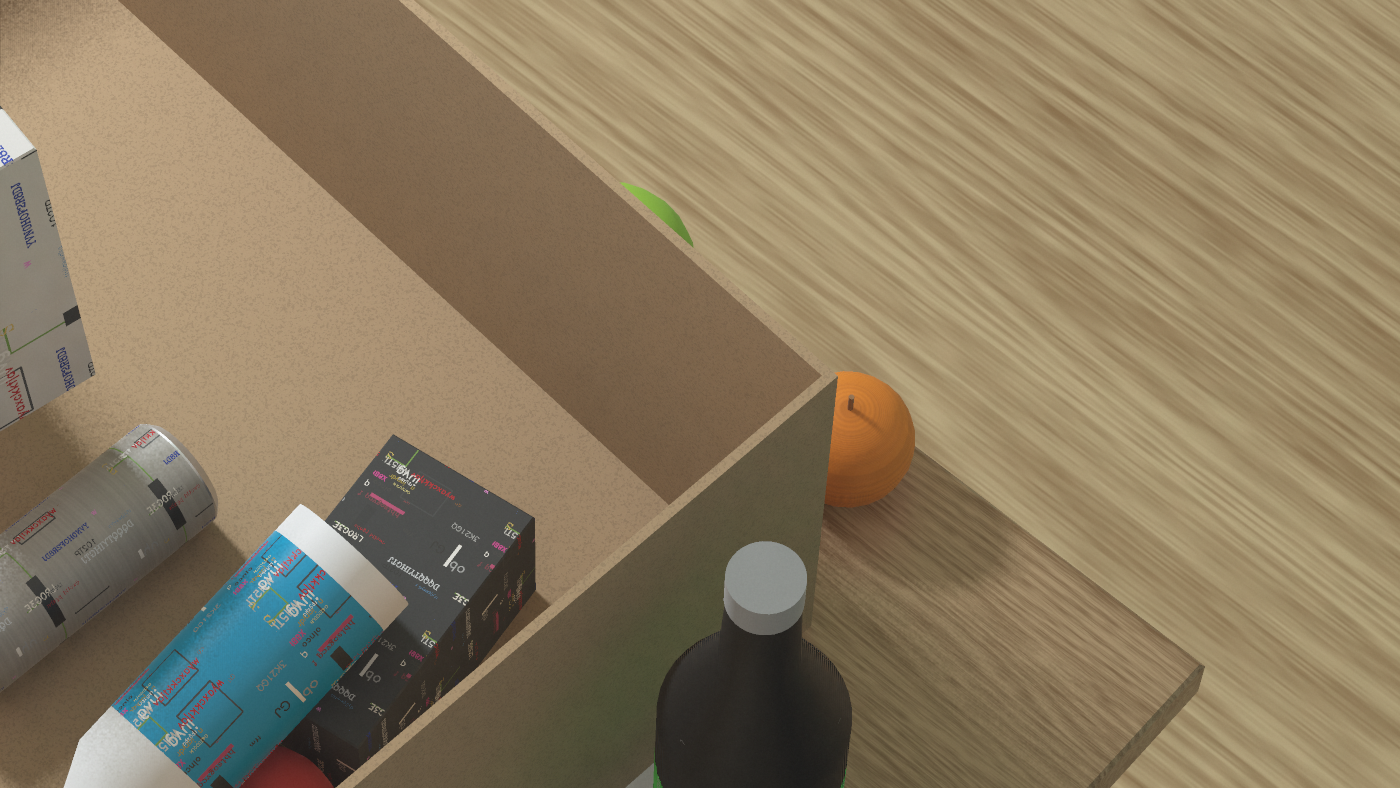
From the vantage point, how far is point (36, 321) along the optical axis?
1.831 meters

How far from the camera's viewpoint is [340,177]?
2017mm

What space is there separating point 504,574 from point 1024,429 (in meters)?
1.213

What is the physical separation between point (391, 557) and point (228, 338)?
181mm

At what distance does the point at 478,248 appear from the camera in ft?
6.375

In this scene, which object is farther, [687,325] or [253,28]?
[253,28]

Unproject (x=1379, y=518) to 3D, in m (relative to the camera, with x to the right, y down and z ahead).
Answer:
(0.466, 0.085, 3.031)

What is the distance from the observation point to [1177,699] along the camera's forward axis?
193.5 centimetres

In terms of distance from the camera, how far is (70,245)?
202.4cm

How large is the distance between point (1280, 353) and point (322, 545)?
1.417 meters

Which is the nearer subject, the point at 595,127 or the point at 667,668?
the point at 667,668

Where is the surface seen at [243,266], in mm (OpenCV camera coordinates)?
(-209, -58, 2021)

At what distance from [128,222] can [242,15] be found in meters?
0.119

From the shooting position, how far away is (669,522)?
1719 mm

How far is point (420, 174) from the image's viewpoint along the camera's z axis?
194.0cm

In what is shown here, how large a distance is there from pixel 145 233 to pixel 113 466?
159mm

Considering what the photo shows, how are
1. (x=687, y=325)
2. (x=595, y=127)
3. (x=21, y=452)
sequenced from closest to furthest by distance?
(x=687, y=325), (x=21, y=452), (x=595, y=127)

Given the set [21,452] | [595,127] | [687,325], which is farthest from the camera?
[595,127]

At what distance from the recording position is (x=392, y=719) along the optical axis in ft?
6.067

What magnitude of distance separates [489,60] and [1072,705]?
1364 mm

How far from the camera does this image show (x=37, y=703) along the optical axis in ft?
6.264

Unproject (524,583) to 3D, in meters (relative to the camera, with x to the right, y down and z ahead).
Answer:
(-0.076, 0.082, 1.921)
